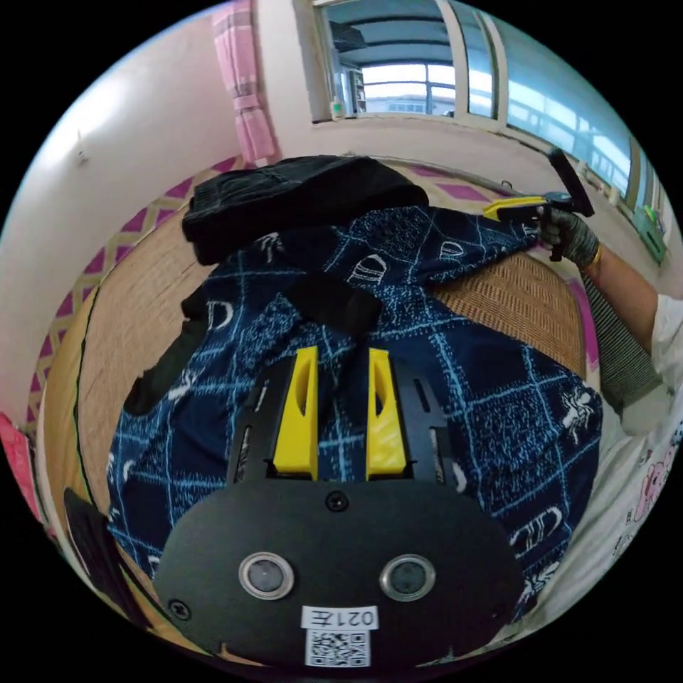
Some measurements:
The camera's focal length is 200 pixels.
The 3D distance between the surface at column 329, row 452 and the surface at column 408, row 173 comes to 1052 mm.
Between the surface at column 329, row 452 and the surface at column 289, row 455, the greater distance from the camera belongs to the surface at column 329, row 452.
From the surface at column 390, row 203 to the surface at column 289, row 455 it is 367 mm.
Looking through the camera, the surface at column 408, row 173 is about 667 mm away.
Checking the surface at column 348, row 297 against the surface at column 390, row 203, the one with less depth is the surface at column 348, row 297.
